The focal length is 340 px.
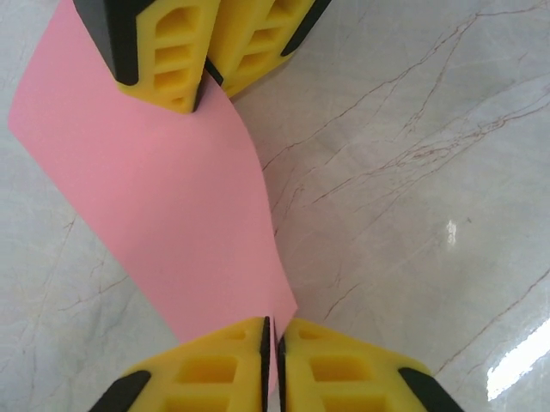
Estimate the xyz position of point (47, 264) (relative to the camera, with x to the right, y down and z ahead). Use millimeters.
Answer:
(-119, 31, 178)

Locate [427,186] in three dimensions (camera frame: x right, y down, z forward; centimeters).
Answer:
(5.4, -0.7, 11.5)

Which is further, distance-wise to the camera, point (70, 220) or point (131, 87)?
point (70, 220)

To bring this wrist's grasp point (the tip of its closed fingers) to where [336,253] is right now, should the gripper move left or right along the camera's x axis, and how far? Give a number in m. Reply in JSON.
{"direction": "right", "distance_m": 0.024}

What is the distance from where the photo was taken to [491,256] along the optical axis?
0.350 feet

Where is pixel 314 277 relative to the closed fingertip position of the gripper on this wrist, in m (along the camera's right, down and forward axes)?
(0.016, -0.009, 0.034)

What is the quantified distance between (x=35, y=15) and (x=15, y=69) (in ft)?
0.11

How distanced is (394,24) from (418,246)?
8.1 cm

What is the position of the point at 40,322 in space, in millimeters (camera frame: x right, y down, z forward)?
(-122, 61, 177)

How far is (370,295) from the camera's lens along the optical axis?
0.391 feet

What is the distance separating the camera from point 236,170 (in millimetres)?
135

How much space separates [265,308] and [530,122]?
0.11 m

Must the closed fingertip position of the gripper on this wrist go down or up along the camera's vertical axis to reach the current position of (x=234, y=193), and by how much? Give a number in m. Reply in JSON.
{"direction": "up", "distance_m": 0.041}

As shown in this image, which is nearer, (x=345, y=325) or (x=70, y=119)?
(x=345, y=325)

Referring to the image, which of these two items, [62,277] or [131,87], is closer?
[131,87]

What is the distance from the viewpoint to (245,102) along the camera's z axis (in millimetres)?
142

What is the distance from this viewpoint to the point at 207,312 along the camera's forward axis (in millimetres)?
141

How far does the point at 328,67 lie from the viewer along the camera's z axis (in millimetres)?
130

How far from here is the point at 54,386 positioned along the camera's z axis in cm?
17.1

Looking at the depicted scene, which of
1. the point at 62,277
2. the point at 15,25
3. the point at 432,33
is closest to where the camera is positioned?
the point at 432,33

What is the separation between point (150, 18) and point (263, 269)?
0.09 m

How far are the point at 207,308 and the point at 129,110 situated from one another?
3.89 inches

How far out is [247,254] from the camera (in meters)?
0.14

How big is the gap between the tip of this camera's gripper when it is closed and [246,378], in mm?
33

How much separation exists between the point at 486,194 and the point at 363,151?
4.2 centimetres

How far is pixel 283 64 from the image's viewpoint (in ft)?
0.45

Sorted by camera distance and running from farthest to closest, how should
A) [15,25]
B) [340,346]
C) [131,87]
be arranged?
[15,25] > [131,87] > [340,346]
